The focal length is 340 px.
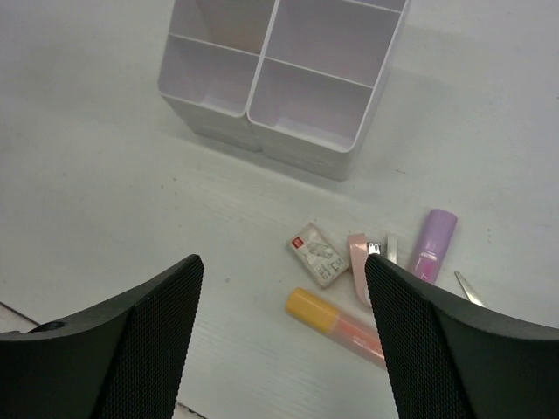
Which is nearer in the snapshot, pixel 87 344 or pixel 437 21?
pixel 87 344

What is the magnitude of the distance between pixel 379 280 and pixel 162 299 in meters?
0.077

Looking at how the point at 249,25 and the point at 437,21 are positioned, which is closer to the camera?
the point at 249,25

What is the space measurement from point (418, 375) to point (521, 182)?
0.291m

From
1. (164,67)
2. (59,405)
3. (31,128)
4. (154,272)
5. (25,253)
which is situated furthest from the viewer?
(31,128)

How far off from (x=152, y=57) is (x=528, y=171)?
42.5 cm

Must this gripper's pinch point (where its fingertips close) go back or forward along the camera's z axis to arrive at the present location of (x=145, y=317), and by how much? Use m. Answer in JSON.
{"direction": "back", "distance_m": 0.059}

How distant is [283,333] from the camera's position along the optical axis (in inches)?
11.95

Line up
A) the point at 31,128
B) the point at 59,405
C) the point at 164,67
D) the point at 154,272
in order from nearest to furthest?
the point at 59,405 → the point at 164,67 → the point at 154,272 → the point at 31,128

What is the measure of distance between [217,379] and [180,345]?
0.209 metres

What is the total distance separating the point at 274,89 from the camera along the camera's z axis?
305mm

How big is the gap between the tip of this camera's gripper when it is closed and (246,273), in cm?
18.2

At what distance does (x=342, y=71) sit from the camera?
32.5 cm

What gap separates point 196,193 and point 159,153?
0.068m

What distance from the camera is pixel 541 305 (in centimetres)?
28.0

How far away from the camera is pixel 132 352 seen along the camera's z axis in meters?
0.083

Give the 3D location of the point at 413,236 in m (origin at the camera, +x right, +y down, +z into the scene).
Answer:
(0.115, 0.019, 0.311)

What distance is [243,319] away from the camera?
0.312 meters

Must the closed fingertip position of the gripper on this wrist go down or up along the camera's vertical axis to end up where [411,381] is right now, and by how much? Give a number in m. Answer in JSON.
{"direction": "down", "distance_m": 0.029}

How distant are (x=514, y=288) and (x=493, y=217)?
0.206ft

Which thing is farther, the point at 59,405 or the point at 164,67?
the point at 164,67

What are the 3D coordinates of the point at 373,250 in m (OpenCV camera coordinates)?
(0.074, 0.030, 0.293)

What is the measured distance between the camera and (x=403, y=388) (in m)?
0.105

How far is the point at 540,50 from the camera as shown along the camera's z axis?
34.2 centimetres

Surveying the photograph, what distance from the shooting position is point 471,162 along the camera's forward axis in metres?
0.321

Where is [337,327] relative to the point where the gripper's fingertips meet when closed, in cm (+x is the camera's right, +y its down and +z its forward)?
(4.4, 7.6, 13.4)

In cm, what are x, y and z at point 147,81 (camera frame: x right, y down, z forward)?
(-16.5, -15.7, 40.3)
